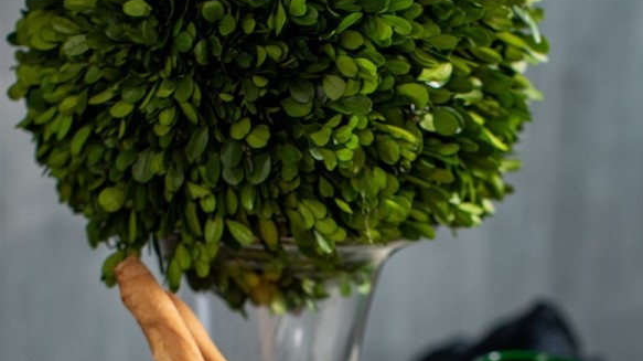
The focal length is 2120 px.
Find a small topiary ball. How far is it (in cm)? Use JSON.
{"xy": [271, 39], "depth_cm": 105.1}
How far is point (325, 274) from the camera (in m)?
1.145
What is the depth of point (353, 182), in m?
1.076
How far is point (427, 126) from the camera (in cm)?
109.0
